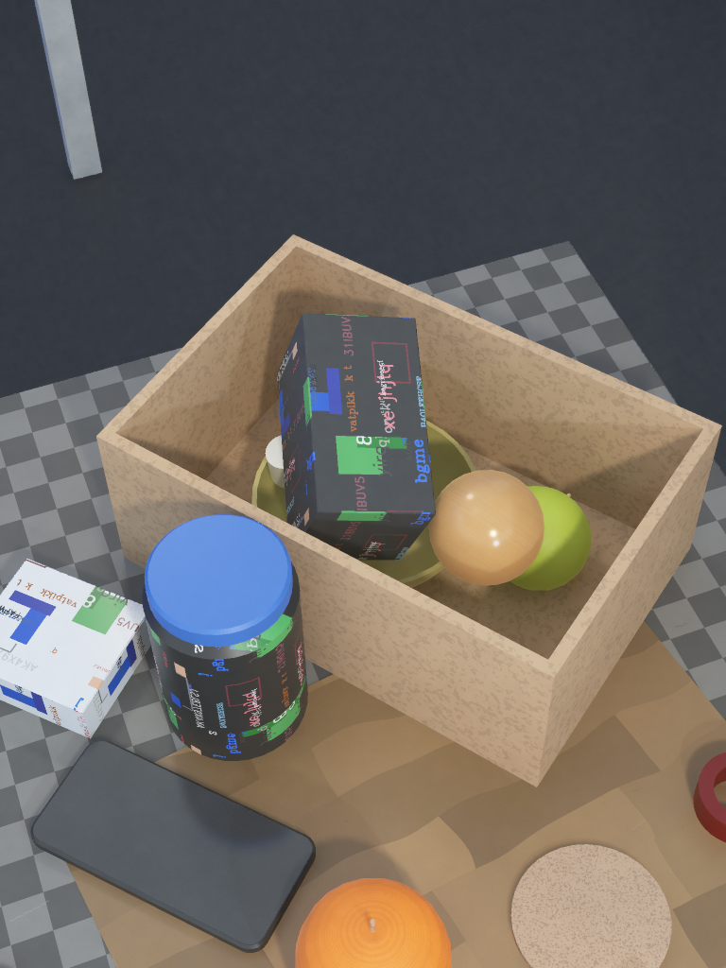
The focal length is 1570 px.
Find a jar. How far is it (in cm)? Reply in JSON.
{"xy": [227, 636], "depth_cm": 80.6}
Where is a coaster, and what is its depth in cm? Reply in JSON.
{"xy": [590, 911], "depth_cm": 84.6}
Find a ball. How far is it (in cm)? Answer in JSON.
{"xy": [487, 527], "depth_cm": 87.4}
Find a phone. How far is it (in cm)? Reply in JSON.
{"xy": [175, 845], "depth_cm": 86.8}
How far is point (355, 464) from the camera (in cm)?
88.9
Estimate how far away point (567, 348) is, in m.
1.11
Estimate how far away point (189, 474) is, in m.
0.89
